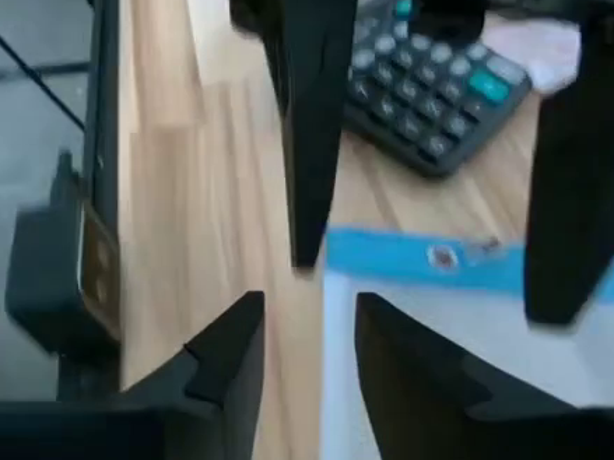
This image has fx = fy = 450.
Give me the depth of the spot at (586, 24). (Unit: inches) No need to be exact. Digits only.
5
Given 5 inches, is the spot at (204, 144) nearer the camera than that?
no
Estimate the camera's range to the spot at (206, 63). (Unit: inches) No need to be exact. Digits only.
12
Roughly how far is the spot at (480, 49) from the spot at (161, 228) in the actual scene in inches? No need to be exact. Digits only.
9
